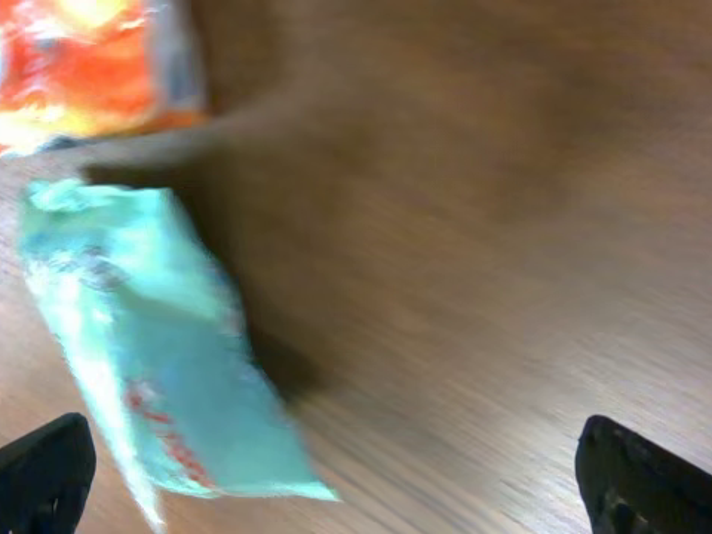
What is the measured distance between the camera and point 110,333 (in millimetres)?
126

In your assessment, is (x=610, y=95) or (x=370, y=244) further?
(x=370, y=244)

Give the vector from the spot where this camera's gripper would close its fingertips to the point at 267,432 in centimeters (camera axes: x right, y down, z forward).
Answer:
(-2.3, 1.9, 6.0)

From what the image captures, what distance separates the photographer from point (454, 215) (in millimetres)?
136

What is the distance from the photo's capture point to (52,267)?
12.8 cm

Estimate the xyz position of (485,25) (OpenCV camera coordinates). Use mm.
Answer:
(31, -59, 118)

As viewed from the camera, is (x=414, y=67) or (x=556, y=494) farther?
(x=556, y=494)

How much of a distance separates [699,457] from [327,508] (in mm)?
124

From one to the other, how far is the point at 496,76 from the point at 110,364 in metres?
0.127

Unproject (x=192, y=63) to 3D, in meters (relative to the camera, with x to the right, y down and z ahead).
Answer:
(-0.047, -0.058, 0.134)

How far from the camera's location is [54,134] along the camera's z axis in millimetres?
136

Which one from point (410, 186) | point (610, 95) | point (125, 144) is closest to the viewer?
point (610, 95)

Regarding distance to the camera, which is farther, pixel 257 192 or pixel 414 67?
pixel 257 192

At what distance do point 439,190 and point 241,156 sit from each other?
2.41 inches

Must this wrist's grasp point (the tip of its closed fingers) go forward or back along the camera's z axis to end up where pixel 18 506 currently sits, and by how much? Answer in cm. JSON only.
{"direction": "back", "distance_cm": 2.4}

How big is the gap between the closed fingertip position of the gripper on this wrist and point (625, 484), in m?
0.052

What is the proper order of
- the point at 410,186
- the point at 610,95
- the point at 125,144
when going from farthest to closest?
the point at 125,144, the point at 410,186, the point at 610,95

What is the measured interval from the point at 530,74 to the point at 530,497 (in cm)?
13.0

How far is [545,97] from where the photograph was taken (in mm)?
120

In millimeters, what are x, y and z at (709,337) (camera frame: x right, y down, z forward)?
(91, 18, 129)

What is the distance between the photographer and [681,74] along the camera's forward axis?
0.365ft

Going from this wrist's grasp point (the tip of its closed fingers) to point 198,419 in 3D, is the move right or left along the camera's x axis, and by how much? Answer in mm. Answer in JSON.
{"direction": "left", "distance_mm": 42}

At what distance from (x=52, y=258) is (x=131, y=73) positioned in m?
0.055

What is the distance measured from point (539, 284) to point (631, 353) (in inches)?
1.23

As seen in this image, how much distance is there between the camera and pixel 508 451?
15.6 centimetres

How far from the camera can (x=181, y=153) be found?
152 millimetres

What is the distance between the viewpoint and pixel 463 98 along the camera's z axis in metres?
0.125
